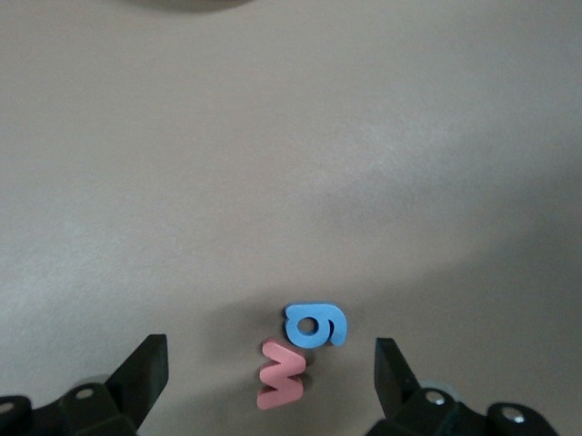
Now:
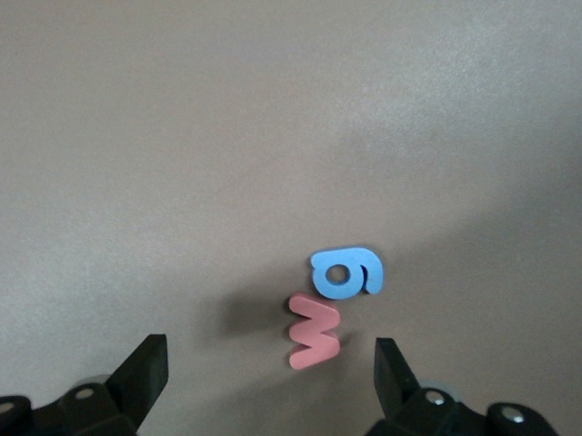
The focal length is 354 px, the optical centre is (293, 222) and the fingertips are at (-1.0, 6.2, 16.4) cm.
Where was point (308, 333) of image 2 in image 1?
[276, 377]
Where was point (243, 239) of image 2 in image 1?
[227, 285]
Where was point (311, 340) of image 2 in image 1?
[278, 383]
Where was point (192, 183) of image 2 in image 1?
[188, 231]
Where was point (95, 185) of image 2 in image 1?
[98, 223]
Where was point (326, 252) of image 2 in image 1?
[300, 305]
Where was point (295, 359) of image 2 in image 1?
[261, 399]
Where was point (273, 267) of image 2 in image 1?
[251, 313]
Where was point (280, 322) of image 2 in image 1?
[252, 363]
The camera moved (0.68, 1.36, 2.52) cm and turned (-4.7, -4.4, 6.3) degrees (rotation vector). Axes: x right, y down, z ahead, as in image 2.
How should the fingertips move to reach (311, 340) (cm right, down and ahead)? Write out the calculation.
Same point in image 1: (278, 383)
Lens distortion: small
With the camera's turn undone = (278, 383) rotated by (4.7, 4.4, -6.3) degrees = (321, 349)
Parallax in x = 321 - 311 = 10 px
Pixels from centre = 321 - 293 = 28 px
Depth = (focal length × move right - pixels from centre × move ahead) / parallax = (354 × 0.68 - 28 × 2.52) / 10 = (240.72 - 70.56) / 10 = 170.16 / 10 = 17.0 cm
Right of the camera = (x - centre x) × depth / focal length = (311 - 293) × 17.0 / 354 = 0.9 cm
Down from the camera = (y - centre y) × depth / focal length = (340 - 222) × 17.0 / 354 = 5.7 cm
From the fingertips = (right, down, depth) - fingertips = (0.9, 5.7, 17.0) - (-1.0, 6.2, 16.4) = (1.9, -0.5, 0.6) cm
Between the fingers? maybe
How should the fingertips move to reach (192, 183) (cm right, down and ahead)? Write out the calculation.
Same point in image 1: (188, 231)
Lens distortion: small
With the camera's turn undone = (188, 231) rotated by (4.7, 4.4, -6.3) degrees = (217, 212)
Parallax in y = 212 - 183 = 29 px
Pixels from centre = 212 - 222 = -10 px
Depth = (focal length × move down - pixels from centre × move ahead) / parallax = (354 × 1.36 - (-10) × 2.52) / 29 = (481.44 - (-25.2)) / 29 = 506.64 / 29 = 17.5 cm
Right of the camera = (x - centre x) × depth / focal length = (192 - 293) × 17.5 / 354 = -5.0 cm
Down from the camera = (y - centre y) × depth / focal length = (183 - 222) × 17.5 / 354 = -1.9 cm
From the fingertips = (right, down, depth) - fingertips = (-5.0, -1.9, 17.5) - (-1.0, 6.2, 16.4) = (-4.0, -8.1, 1.1) cm
Between the fingers? no
